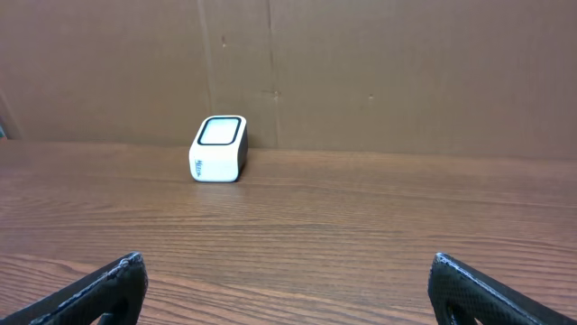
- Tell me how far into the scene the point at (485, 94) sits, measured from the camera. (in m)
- The camera is 0.525 meters from the point at (485, 94).
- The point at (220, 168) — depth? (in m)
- About 0.518 meters.
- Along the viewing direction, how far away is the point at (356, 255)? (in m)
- Its depth is about 0.352 meters.
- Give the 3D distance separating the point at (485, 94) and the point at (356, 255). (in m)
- That's roughly 0.402 meters.
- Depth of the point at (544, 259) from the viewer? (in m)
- Roughly 0.331 meters from the viewpoint.
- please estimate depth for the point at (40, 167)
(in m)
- Somewhere near 0.632 meters.
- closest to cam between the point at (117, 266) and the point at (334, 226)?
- The point at (117, 266) is closer to the camera.
